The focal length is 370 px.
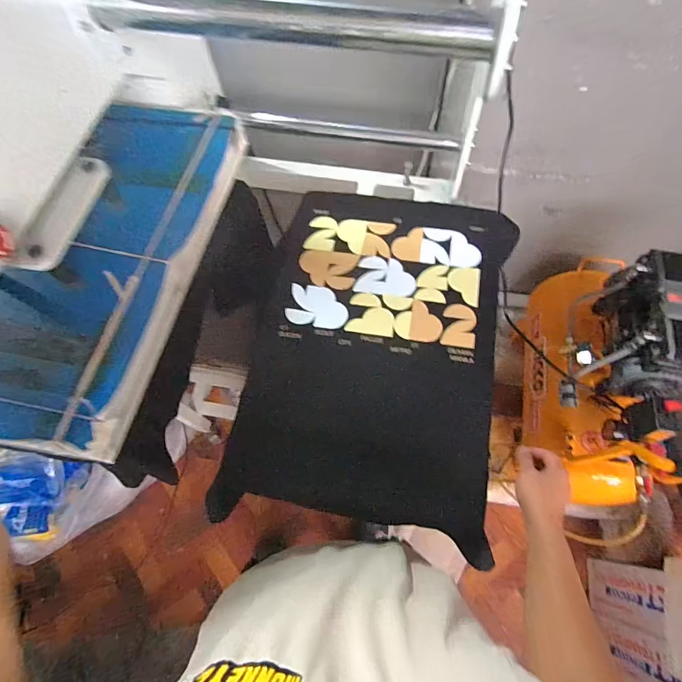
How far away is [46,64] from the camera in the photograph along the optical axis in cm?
51.5

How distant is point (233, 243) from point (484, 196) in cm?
72.5

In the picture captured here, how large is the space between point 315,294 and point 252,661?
53.3cm

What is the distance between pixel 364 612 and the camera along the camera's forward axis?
0.304 m

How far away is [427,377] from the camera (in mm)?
600

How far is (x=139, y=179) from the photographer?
60.6cm

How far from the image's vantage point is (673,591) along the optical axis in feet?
2.474

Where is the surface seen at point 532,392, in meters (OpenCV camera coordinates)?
(0.568, 0.158, 1.052)

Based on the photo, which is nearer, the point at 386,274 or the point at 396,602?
the point at 396,602

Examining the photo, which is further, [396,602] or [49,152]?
[49,152]

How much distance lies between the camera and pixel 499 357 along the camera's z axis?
1.449 metres

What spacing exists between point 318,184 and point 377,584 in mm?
944

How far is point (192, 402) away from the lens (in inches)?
52.67

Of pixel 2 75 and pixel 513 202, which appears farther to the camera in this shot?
pixel 513 202

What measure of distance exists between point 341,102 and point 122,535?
1.543 meters

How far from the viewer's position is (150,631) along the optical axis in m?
1.229

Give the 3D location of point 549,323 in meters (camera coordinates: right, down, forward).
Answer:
(0.623, -0.046, 1.076)

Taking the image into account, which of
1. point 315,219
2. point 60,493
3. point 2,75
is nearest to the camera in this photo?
point 2,75

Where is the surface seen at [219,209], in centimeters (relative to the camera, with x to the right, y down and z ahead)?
(-20.7, -22.3, 69.3)

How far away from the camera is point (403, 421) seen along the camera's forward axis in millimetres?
605

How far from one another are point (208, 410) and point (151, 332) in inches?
34.62

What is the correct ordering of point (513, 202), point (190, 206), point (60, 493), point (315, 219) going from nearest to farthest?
point (190, 206)
point (315, 219)
point (60, 493)
point (513, 202)

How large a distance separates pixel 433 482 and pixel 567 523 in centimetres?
100.8
